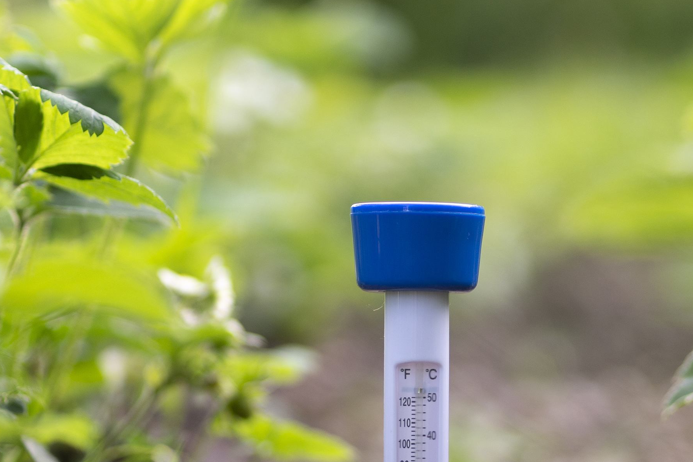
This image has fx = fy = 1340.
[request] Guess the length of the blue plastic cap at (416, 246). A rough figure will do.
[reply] That's around 5 cm.
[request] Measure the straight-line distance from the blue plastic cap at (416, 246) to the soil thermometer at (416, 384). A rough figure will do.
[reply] Around 5 cm.
